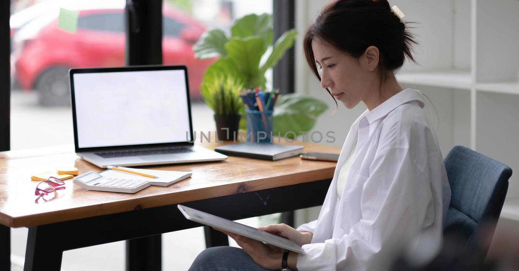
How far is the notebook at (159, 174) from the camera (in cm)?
285.3
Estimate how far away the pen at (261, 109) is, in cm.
325.6
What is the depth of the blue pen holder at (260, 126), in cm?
326.8
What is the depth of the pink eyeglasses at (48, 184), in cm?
276.5
